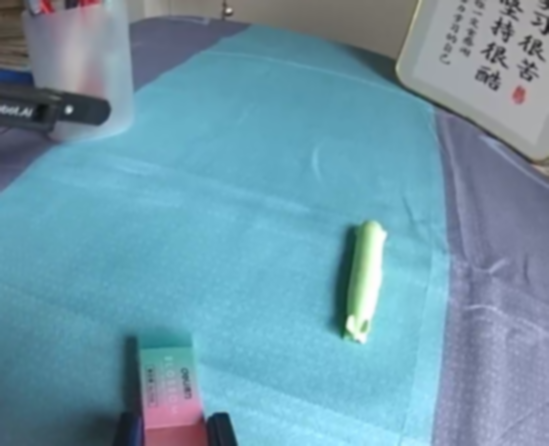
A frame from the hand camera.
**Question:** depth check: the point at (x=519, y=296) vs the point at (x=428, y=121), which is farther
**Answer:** It would be the point at (x=428, y=121).

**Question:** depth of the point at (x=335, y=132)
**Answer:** 29.8 centimetres, roughly.

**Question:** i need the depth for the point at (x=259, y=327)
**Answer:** Approximately 15.3 centimetres.

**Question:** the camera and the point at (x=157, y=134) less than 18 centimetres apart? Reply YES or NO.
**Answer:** NO

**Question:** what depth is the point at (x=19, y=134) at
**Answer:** Roughly 25.2 centimetres from the viewpoint.

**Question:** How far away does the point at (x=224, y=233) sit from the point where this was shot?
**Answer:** Estimated at 19.2 centimetres.

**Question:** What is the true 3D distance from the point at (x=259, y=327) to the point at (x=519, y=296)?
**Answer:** About 15.4 centimetres apart.

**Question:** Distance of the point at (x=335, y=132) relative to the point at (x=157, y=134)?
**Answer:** Straight line: 12.9 centimetres.

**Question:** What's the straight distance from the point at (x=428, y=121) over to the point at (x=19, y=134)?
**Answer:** ~34.5 centimetres

